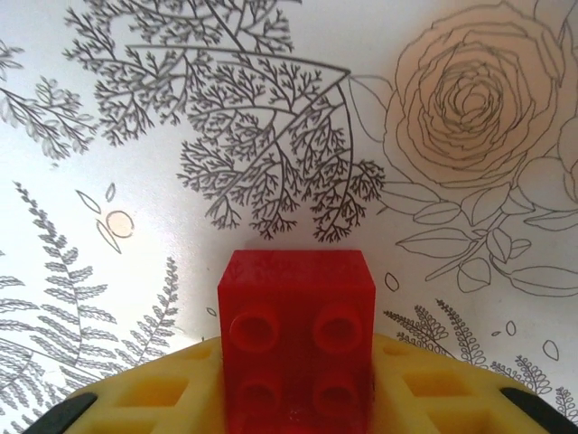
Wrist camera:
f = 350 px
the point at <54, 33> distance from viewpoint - 79 mm.
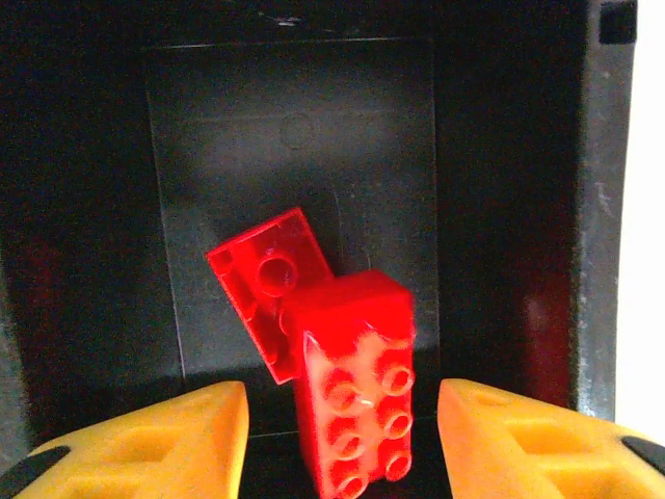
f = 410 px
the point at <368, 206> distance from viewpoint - 144 mm.
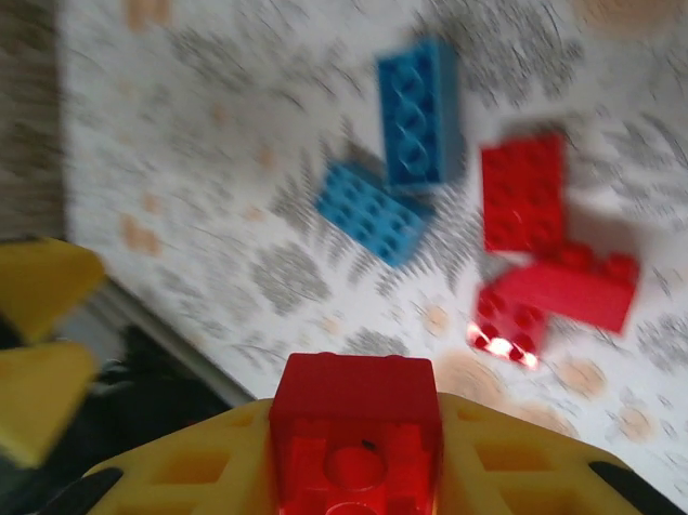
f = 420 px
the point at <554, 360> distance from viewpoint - 197 mm.
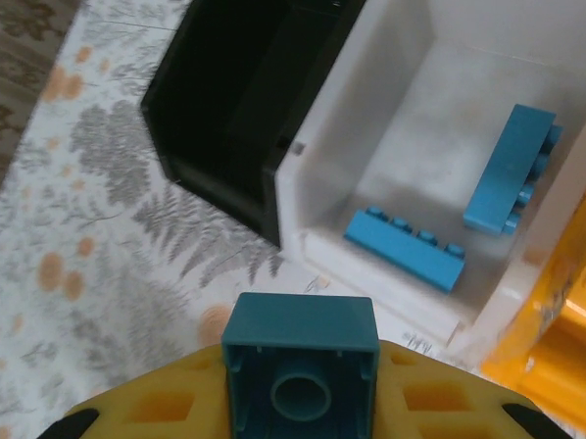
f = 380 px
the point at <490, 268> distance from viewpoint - 213 mm.
